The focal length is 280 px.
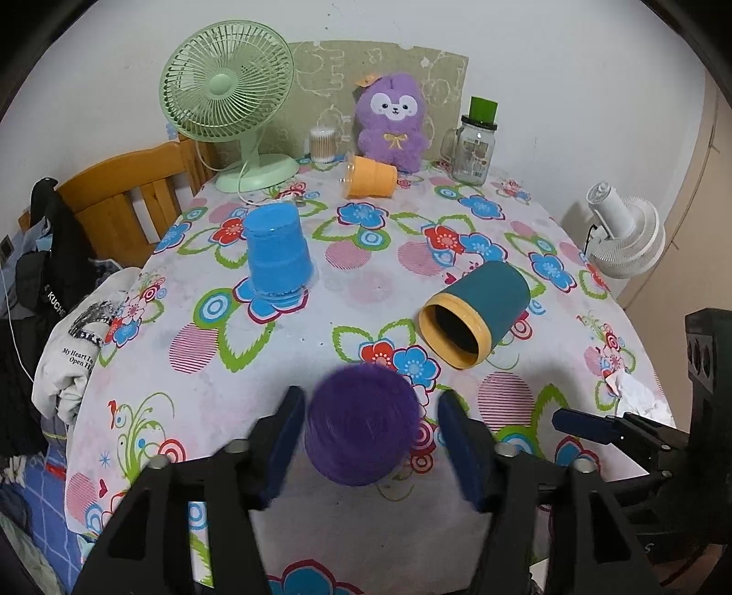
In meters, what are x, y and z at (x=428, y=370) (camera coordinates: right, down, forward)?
(0.051, 0.043, 0.234)

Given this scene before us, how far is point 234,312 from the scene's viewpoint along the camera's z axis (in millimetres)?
263

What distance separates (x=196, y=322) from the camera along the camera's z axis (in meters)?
0.252

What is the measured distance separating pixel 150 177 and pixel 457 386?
781 millimetres

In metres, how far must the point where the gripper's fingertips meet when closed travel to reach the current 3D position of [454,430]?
0.050

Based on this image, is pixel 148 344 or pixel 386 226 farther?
pixel 386 226

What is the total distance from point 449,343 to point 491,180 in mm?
497

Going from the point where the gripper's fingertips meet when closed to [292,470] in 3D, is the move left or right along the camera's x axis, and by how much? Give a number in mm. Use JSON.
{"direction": "left", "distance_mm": 54}

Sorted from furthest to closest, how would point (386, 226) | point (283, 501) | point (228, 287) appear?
1. point (386, 226)
2. point (228, 287)
3. point (283, 501)

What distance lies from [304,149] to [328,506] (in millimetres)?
637

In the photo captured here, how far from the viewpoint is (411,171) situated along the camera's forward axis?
0.508 m

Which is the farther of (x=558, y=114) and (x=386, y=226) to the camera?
(x=558, y=114)

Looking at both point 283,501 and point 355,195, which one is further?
point 355,195

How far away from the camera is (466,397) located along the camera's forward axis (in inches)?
8.56

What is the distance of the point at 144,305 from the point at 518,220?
58.2 cm

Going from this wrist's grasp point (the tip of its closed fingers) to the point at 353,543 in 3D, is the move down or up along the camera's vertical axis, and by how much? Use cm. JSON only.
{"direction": "down", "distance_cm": 11.4}

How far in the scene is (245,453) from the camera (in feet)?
0.237

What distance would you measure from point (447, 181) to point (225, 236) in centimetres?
42.5

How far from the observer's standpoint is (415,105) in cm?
43.0

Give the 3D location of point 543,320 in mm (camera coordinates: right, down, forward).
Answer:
(200, 1, 277)

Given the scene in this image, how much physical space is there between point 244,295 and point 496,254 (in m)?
0.319

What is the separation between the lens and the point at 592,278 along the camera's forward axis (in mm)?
341

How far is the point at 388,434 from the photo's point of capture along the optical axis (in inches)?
4.46

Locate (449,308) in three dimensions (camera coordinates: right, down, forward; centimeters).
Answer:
(6.1, -0.8, 20.5)

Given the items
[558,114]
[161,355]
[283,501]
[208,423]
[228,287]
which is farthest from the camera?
[558,114]

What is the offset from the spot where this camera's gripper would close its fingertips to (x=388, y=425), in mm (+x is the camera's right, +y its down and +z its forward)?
(9, 11, -16)

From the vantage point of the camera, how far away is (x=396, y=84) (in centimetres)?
41.8
